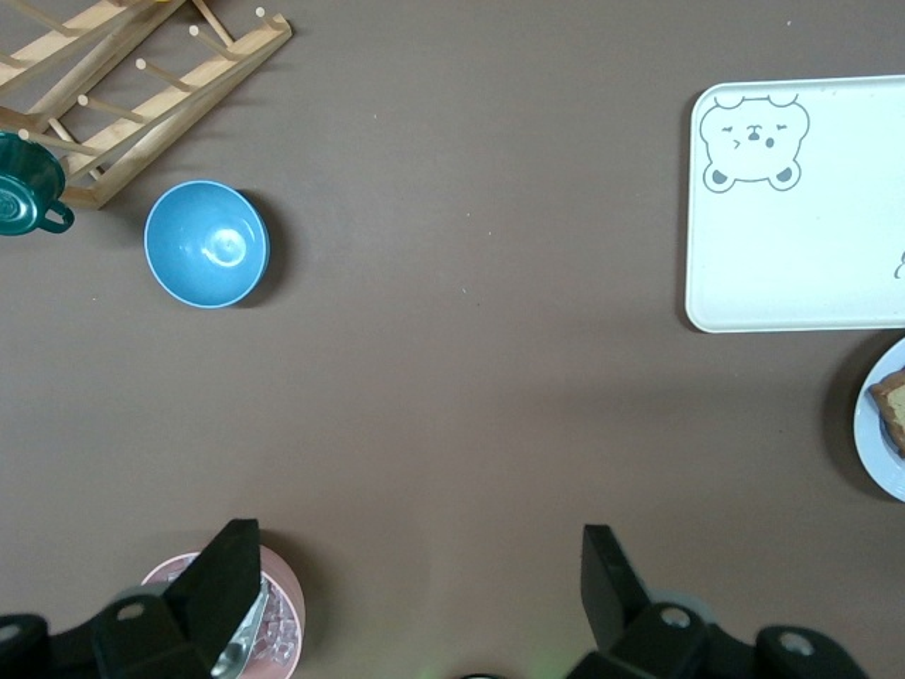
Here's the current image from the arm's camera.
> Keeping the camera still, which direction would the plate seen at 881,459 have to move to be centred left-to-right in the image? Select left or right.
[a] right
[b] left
b
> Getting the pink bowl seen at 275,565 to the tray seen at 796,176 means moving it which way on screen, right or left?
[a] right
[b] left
a
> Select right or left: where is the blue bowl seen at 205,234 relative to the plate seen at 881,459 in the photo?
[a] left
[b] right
a
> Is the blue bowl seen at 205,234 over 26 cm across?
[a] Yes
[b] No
b
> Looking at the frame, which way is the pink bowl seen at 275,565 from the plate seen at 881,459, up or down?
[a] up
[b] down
b
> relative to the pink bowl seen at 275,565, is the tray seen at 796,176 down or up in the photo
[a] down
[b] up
b
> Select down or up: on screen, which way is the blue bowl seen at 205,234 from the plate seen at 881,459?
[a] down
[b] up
b
